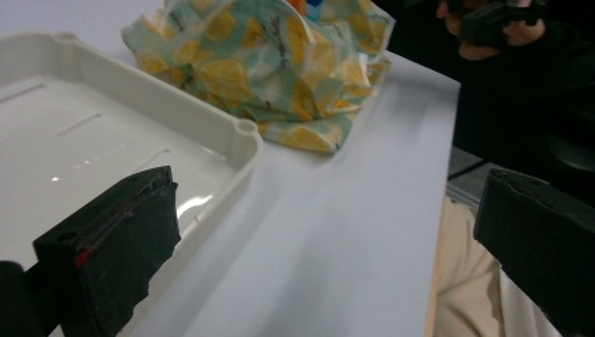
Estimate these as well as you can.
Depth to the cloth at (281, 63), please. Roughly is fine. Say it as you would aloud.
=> twenty-one centimetres
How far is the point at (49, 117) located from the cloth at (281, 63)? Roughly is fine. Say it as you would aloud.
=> seventeen centimetres
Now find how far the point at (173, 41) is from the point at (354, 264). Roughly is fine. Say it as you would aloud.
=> twenty-one centimetres
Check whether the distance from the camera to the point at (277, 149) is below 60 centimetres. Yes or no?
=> yes
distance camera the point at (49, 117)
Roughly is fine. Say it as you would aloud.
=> twenty-two centimetres
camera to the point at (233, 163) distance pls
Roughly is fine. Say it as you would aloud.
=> twenty-three centimetres
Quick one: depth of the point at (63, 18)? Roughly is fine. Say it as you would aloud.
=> thirty-three centimetres
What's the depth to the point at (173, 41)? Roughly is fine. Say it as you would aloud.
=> twenty-three centimetres
